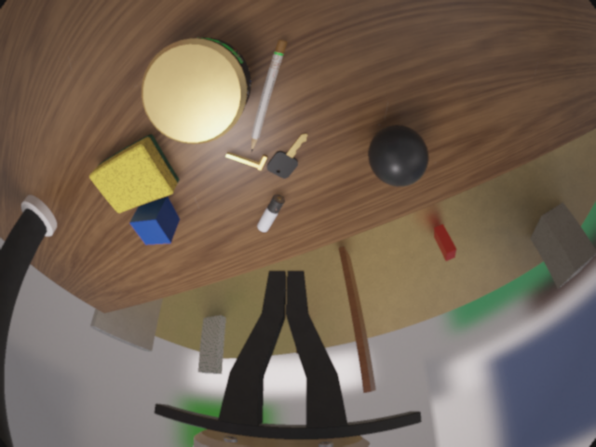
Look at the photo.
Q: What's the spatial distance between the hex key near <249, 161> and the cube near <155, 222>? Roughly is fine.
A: roughly 5 inches
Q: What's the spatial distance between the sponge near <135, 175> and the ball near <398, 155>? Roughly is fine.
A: roughly 10 inches
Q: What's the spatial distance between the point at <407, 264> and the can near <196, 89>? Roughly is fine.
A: roughly 84 inches
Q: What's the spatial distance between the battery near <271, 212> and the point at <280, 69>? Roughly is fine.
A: roughly 6 inches
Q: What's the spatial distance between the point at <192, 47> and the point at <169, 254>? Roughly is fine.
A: roughly 12 inches
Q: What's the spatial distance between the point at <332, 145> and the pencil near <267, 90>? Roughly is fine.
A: roughly 3 inches
